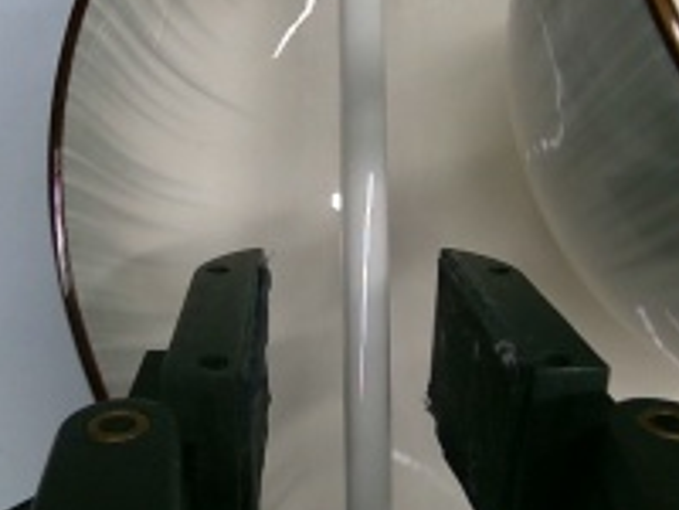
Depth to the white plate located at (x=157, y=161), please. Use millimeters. It's roughly 119 millimeters from the lens.
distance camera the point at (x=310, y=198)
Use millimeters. Roughly 133 millimeters from the viewpoint.
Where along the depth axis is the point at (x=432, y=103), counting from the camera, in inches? 5.7 inches.
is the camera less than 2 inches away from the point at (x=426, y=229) No
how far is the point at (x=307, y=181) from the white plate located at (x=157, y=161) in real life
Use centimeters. Just about 2.8 centimeters.
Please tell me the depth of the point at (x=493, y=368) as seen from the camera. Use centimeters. 7.9 centimeters from the camera.
